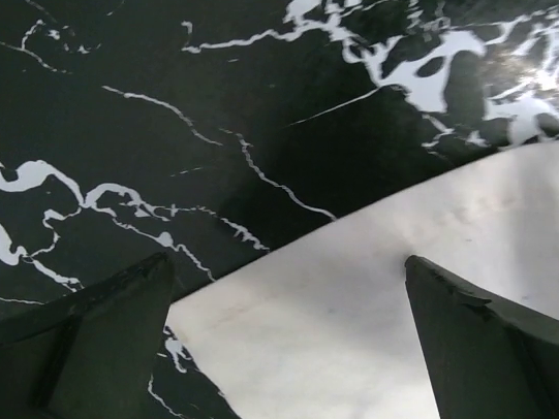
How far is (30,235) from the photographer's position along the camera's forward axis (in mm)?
199

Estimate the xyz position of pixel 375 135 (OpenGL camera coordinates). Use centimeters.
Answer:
(3.4, 2.6, -14.3)

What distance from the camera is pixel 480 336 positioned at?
8.9cm

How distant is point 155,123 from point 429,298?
0.400 ft

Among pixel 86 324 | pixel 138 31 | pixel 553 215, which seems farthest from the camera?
pixel 138 31

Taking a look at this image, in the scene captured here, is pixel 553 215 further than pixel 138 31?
No

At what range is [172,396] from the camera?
209 millimetres

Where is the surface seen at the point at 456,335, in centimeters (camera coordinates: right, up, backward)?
(4.7, -3.3, -10.3)

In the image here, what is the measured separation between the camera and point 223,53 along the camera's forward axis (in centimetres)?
14.8

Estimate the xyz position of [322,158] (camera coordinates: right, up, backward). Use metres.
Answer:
(0.016, 0.019, -0.150)

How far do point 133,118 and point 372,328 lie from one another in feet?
0.427

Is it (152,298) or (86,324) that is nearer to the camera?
(86,324)

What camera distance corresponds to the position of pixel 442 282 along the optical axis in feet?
0.376

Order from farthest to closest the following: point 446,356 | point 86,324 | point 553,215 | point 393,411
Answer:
point 393,411
point 553,215
point 446,356
point 86,324

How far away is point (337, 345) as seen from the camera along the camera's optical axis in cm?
17.1

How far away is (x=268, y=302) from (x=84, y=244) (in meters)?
0.092

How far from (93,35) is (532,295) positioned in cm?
19.2

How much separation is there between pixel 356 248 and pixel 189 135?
0.080 meters

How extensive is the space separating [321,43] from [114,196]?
10.9 cm

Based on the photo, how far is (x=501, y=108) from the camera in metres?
0.129

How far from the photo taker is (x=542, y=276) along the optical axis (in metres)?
0.137

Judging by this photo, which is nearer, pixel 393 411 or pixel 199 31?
pixel 199 31

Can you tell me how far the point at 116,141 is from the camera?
0.171 m
